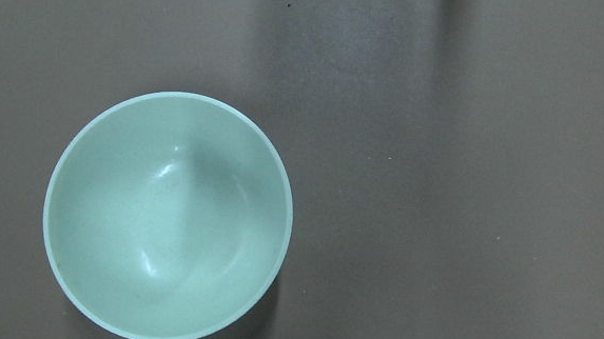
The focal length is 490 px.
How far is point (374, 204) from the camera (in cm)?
30.7
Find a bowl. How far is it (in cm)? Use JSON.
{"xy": [168, 216], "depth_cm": 31.0}
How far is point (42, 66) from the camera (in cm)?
33.4
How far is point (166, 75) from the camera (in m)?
0.328
